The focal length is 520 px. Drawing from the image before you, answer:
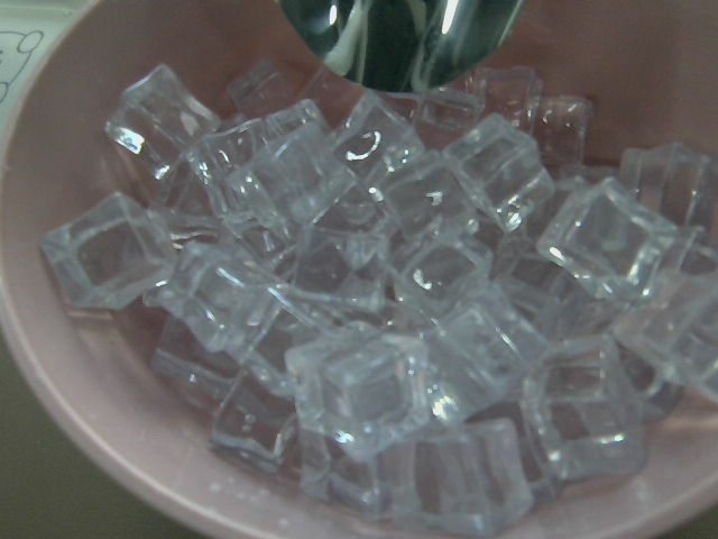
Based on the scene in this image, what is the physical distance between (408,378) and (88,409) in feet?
0.217

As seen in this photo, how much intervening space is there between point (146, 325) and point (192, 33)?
4.00 inches

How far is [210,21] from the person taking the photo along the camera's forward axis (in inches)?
7.21

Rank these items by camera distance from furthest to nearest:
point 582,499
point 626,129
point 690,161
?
point 626,129, point 690,161, point 582,499

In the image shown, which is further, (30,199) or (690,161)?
(690,161)

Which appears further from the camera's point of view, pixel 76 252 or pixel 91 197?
pixel 91 197

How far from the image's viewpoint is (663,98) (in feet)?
0.551

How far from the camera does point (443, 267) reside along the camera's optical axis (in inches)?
5.77

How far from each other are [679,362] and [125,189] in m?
0.163

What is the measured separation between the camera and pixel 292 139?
156 millimetres

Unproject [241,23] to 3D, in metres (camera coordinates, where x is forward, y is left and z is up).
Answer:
(0.191, 0.043, 0.091)

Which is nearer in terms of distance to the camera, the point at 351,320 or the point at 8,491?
the point at 351,320

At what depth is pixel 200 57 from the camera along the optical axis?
0.606ft

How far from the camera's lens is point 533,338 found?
0.125 metres

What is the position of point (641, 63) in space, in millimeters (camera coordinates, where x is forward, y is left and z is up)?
(171, -93, 69)

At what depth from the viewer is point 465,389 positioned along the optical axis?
0.117 meters

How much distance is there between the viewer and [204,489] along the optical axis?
0.341 feet

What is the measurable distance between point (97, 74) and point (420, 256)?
0.111 m

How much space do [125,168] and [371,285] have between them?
89mm

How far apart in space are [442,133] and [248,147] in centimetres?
6.8

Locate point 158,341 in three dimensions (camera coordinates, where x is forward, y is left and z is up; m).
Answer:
(0.152, 0.058, -0.020)

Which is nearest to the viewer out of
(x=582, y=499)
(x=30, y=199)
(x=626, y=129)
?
(x=582, y=499)

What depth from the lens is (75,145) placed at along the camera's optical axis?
0.152 meters
